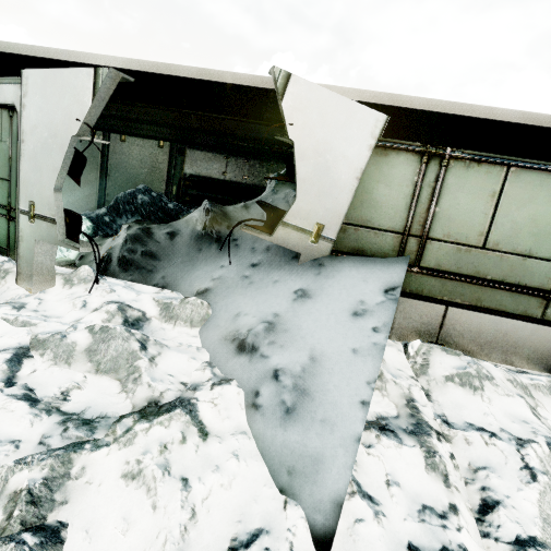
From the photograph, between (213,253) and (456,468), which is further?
(213,253)

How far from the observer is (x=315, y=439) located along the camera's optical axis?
2.61m

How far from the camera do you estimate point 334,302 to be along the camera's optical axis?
3922mm

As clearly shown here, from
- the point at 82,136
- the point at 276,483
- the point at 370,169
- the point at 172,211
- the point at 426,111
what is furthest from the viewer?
the point at 172,211

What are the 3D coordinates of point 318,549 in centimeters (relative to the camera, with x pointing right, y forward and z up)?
(24, 202, -158)

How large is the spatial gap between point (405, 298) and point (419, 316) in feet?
1.01

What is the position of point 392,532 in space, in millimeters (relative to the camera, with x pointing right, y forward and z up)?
(712, 2194, -1588)

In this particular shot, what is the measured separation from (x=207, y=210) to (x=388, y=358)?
3.70 m

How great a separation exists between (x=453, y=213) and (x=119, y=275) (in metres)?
4.85

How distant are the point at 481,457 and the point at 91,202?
9.41 meters

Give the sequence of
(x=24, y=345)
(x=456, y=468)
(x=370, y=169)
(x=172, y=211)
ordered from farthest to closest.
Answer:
(x=172, y=211) → (x=370, y=169) → (x=24, y=345) → (x=456, y=468)

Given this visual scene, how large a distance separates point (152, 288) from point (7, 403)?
259 centimetres

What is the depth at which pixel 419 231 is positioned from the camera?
4.47 m

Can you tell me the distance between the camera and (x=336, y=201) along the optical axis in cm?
445

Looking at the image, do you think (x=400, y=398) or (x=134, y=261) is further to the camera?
(x=134, y=261)

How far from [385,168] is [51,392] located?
4235 mm

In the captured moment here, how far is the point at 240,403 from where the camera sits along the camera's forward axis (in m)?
3.01

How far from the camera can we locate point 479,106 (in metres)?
5.34

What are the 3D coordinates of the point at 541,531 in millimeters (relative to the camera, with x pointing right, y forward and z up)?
(1734, 2394, -1680)

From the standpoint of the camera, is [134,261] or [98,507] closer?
[98,507]

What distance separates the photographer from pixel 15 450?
7.26ft

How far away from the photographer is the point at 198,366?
3.50 m

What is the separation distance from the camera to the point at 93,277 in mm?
4718
